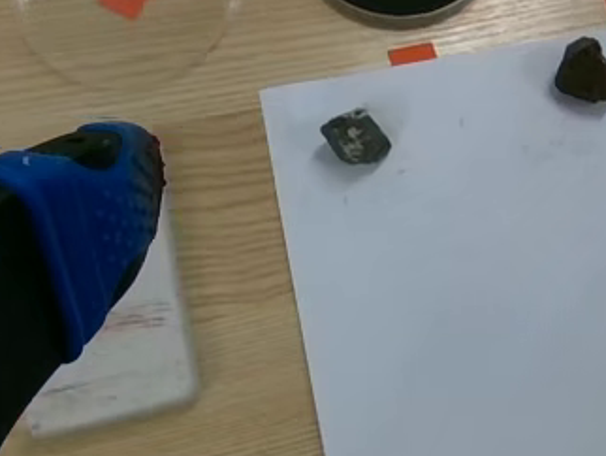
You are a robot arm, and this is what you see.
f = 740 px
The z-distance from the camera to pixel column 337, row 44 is 31.4 centimeters.
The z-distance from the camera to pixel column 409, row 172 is 30.1 centimeters.
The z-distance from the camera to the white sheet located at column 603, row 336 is 28.4 centimeters.
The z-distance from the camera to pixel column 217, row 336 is 29.2 centimeters.
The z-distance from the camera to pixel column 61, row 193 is 9.2 centimeters.
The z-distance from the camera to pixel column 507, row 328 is 28.7 centimeters.
